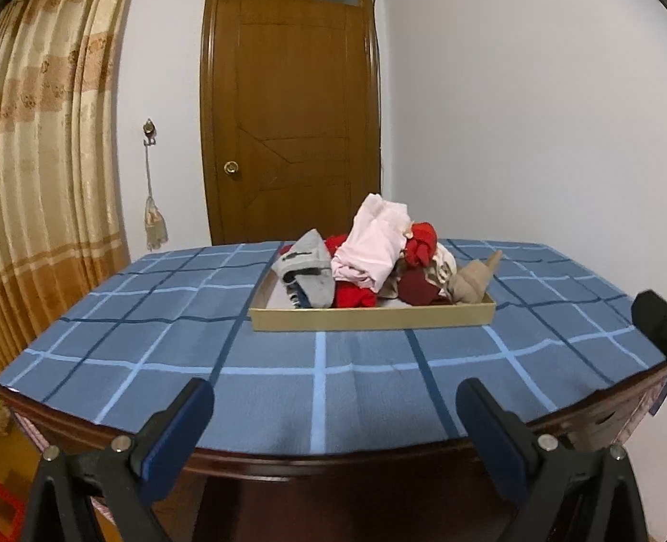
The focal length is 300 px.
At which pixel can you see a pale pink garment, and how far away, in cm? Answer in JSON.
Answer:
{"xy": [371, 248], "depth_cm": 34.7}

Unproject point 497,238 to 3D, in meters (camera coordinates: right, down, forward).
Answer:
(0.588, -0.129, 0.936)

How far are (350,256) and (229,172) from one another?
111.5 cm

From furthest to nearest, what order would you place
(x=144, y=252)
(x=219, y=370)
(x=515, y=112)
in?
(x=144, y=252), (x=515, y=112), (x=219, y=370)

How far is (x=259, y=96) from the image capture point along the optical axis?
1164 mm

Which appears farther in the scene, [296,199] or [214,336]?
[296,199]

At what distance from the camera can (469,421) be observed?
0.296 feet

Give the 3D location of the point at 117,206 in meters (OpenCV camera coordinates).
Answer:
(-0.989, -0.322, 1.065)

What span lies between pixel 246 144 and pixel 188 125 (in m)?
0.30

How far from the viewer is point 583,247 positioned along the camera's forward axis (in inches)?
23.76

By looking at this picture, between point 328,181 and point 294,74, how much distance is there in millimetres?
584

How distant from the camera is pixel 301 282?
351 mm

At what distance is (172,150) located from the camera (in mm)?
1096

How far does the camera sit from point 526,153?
74.4 centimetres

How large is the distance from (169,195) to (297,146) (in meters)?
0.64

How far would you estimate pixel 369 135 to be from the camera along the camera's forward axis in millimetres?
1419

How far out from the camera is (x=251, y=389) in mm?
244

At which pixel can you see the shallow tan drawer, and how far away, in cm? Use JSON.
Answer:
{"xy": [371, 318], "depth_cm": 32.9}

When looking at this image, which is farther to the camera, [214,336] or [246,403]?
[214,336]

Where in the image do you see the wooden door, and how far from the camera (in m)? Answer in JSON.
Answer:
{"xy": [289, 114], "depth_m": 1.244}
